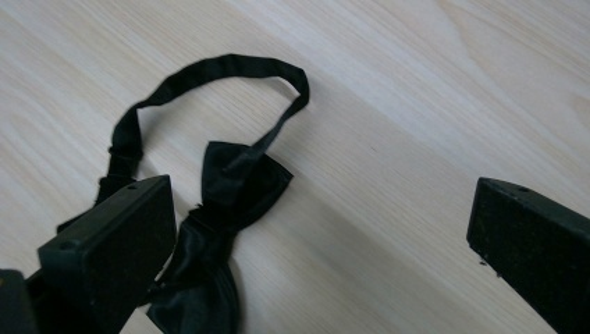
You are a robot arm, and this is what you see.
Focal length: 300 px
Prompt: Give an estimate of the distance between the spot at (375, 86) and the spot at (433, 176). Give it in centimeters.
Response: Best guess: 5.5cm.

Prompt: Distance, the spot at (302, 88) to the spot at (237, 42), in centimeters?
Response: Somewhere around 4.6cm.

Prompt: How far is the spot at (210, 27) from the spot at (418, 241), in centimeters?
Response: It comes to 15.9cm.

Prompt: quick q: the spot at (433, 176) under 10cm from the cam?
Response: no

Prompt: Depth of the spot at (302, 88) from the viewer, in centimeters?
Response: 15.7cm from the camera.

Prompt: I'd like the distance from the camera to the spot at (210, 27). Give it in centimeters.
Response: It's about 16.8cm away.

